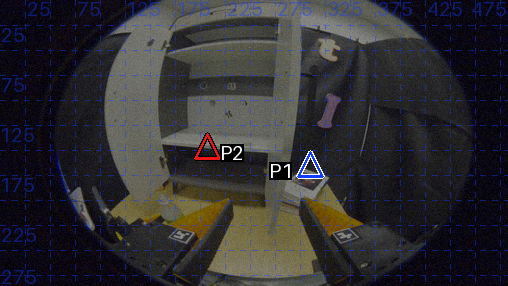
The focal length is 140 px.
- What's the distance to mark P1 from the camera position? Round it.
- ~104 centimeters
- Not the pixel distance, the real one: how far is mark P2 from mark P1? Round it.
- ~85 centimeters
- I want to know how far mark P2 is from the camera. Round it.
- ~48 centimeters
